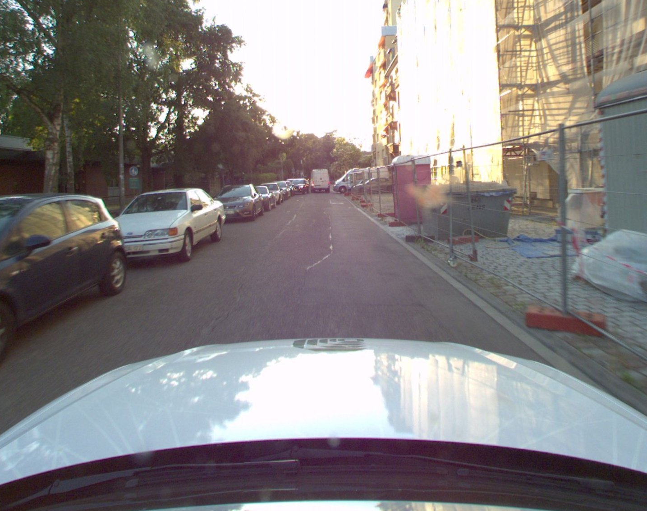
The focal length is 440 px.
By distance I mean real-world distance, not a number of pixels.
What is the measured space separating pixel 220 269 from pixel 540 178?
1472cm

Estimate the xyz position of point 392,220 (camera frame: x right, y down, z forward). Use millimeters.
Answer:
(2503, -1295, 16003)

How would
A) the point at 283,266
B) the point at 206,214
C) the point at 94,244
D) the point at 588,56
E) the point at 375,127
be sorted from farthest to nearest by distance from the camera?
the point at 375,127
the point at 588,56
the point at 206,214
the point at 283,266
the point at 94,244

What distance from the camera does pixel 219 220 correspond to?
37.7 feet

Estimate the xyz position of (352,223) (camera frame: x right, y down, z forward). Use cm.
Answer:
(99, -113, 1520)

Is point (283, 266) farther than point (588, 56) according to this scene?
No

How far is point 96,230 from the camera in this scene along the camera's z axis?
18.7ft

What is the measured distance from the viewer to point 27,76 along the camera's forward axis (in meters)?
9.02

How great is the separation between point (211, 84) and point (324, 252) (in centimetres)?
2296

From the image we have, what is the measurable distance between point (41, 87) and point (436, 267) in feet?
36.8

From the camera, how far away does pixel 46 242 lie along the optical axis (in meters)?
4.39

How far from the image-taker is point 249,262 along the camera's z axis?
324 inches

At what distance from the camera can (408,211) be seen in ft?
47.0

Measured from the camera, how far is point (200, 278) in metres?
7.07

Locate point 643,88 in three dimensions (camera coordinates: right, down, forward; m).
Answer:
(4.25, -2.17, 5.53)

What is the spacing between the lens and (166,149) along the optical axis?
96.7 ft

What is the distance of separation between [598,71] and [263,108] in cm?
4739

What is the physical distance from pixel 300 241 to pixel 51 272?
21.7 feet

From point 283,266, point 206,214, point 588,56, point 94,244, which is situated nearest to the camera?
point 94,244

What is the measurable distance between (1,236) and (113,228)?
2132 mm

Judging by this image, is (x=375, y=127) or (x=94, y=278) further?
(x=375, y=127)

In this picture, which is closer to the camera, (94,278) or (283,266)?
(94,278)

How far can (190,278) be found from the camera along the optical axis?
705 centimetres
